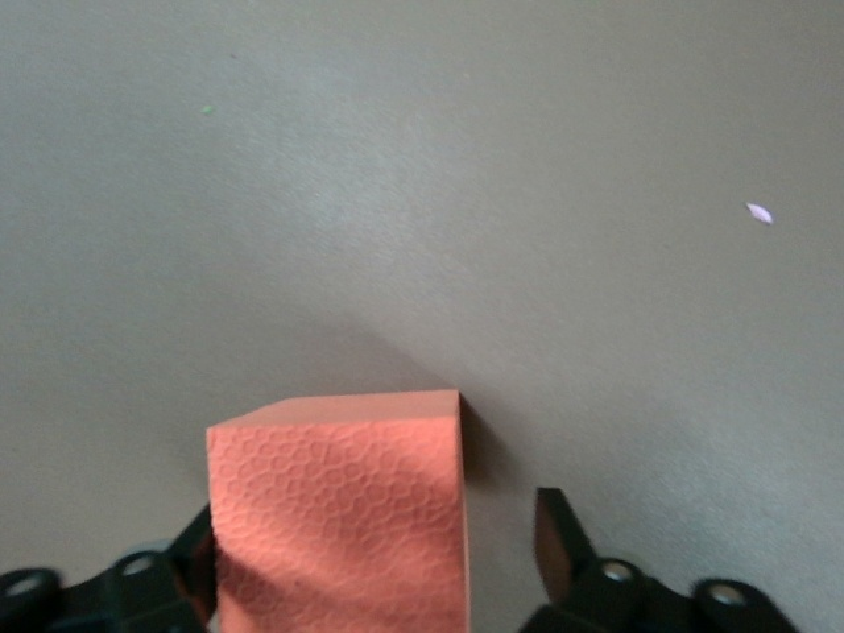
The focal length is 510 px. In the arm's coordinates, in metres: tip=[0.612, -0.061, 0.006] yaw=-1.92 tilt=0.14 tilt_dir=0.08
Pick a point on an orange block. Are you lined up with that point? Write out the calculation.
Orange block: at (338, 511)
Where the gripper would land: (394, 515)
Error right in the picture ≈ -0.006 m
Error up in the picture ≈ 0.017 m
Picture right, in the arm's axes = (cos(yaw), sin(yaw)) = (cos(-1.92), sin(-1.92)) = (-0.342, -0.940)
Picture up, in the arm's axes = (-sin(yaw), cos(yaw)) = (0.940, -0.342)
Move = error right × picture right + error up × picture up = -0.006 × (-0.342, -0.940) + 0.017 × (0.940, -0.342) = (0.018, 0.000) m
New position = tip + move = (0.612, -0.061) + (0.018, 0.000) = (0.630, -0.061) m
Distance to move = √(0.018² + 0.000²) = 0.018 m
Lined up (within 0.02 m)? 0.018 < 0.02, so yes
